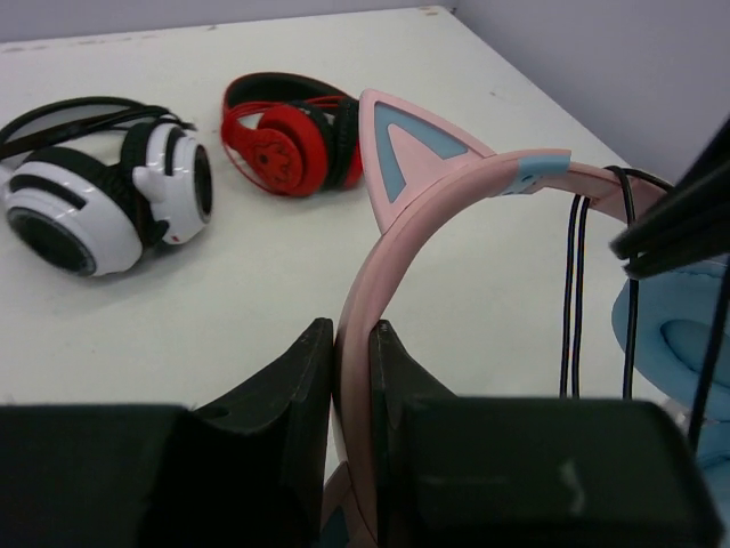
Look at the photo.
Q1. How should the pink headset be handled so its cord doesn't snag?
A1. Move it slowly, keeping the cord clear.

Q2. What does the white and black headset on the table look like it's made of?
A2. It looks like it's mostly hard plastic, with softer black padding on the earcups.

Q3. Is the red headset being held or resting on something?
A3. Resting on the table

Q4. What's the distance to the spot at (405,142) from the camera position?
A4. Around 15.2 centimeters.

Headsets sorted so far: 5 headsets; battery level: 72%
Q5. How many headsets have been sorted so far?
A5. So far, 5 headsets have been sorted.

